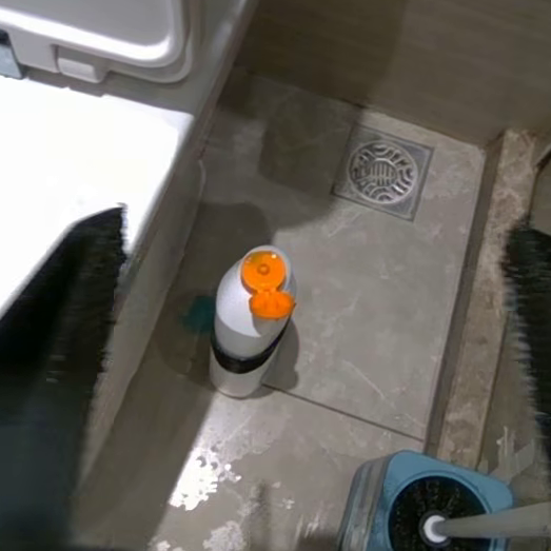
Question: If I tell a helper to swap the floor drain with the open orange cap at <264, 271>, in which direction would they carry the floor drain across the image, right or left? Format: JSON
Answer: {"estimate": "left"}

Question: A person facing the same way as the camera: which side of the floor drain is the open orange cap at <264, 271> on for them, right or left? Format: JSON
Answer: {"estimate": "left"}

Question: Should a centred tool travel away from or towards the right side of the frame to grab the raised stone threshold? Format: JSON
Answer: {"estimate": "towards"}

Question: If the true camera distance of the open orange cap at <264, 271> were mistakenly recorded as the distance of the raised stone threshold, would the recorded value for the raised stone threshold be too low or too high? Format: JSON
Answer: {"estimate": "too low"}

